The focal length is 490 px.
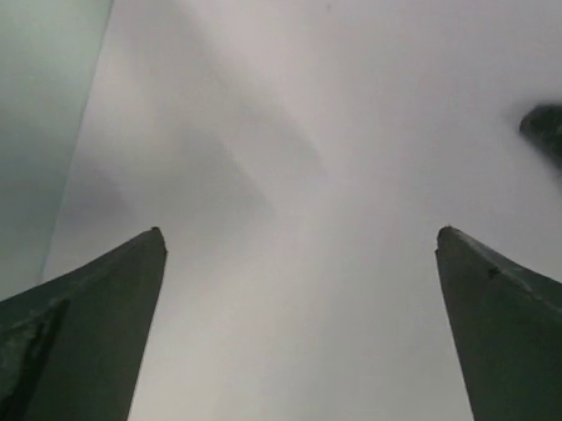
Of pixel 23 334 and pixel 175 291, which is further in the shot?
pixel 175 291

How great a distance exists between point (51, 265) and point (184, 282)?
1.85 inches

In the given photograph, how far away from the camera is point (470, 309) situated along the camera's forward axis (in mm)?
121

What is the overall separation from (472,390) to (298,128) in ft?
0.368

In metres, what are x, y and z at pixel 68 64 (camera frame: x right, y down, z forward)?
(-0.059, -0.041, 0.135)

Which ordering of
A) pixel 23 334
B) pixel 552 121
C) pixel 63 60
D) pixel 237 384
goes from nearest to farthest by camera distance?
pixel 23 334 < pixel 63 60 < pixel 552 121 < pixel 237 384

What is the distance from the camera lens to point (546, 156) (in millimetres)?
190

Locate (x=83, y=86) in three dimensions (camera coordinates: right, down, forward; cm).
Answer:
(-5.6, -3.5, 14.0)

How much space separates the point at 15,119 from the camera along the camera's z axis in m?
0.131

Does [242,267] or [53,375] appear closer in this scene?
[53,375]

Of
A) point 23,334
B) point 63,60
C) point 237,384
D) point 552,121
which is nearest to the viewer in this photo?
point 23,334

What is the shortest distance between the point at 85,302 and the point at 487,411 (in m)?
0.091

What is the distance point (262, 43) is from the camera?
0.173 meters

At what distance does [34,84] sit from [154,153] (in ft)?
0.132

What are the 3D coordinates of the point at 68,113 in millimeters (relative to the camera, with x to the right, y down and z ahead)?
(-60, -28, 139)

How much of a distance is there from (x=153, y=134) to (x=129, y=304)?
0.058 m

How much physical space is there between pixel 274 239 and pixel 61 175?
3.43 inches

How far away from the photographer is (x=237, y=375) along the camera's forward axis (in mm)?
209

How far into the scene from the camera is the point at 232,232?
0.617 ft

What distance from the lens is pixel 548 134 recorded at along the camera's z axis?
0.176 meters

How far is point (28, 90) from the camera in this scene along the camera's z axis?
0.430 feet

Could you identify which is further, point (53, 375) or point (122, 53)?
point (122, 53)

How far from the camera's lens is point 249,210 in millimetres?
190
